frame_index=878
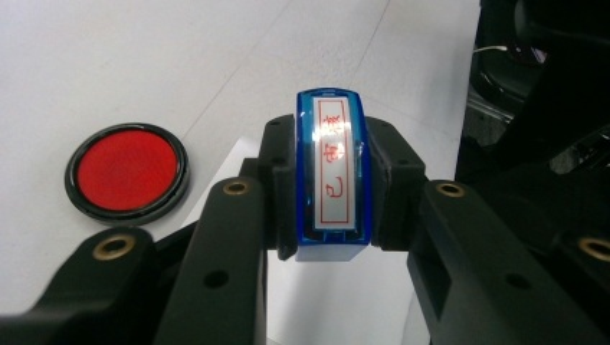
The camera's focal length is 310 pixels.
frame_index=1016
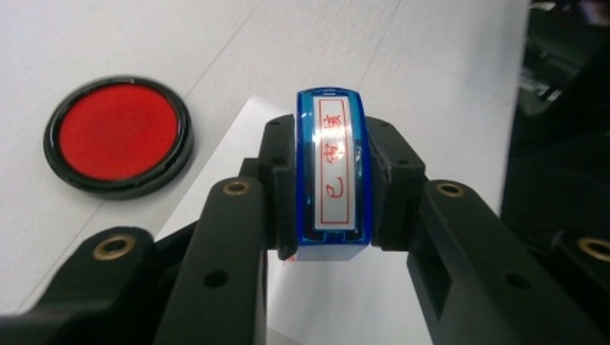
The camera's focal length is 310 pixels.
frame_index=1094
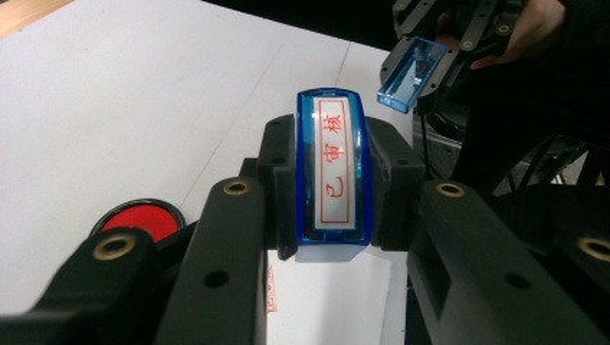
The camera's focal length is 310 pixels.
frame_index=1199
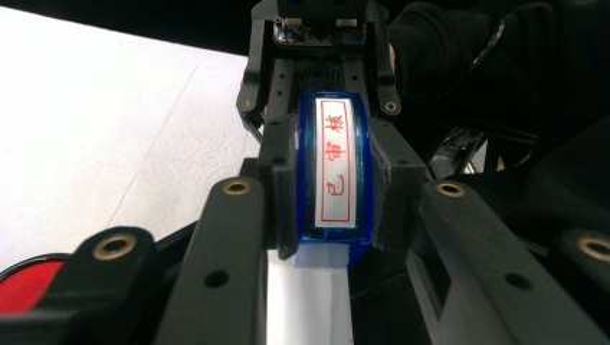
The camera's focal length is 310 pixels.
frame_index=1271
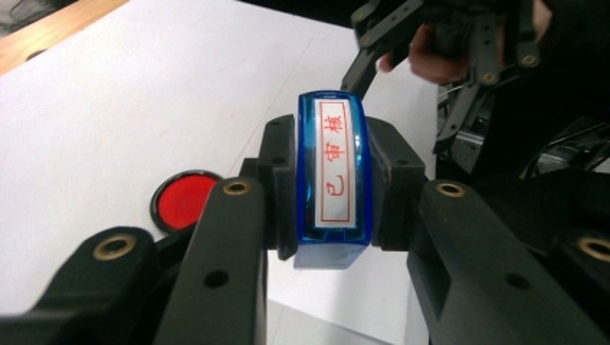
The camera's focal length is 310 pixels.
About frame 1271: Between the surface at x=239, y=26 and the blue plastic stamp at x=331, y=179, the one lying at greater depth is the surface at x=239, y=26.
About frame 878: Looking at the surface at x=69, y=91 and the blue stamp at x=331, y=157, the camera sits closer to the blue stamp at x=331, y=157.
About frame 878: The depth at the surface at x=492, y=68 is 69.9 centimeters.
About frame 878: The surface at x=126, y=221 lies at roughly 17.5 centimeters from the camera.
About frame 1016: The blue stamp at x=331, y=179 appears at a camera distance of 9.3 centimeters.
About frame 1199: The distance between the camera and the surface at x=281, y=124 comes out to 10.9 centimeters.
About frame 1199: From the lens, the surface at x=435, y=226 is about 7.1 centimeters away.
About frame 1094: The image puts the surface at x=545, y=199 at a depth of 34.7 centimeters.
